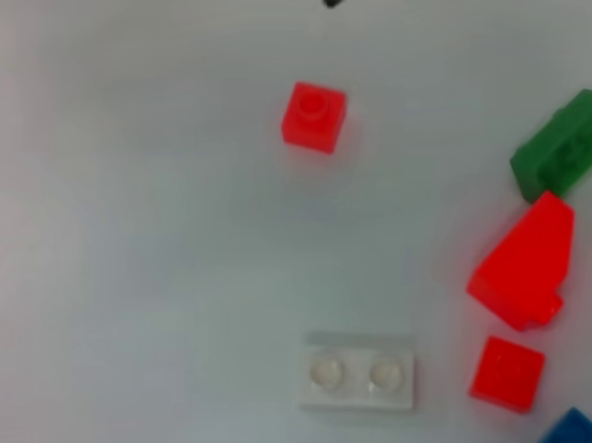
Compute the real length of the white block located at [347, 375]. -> My estimate is 30 mm.
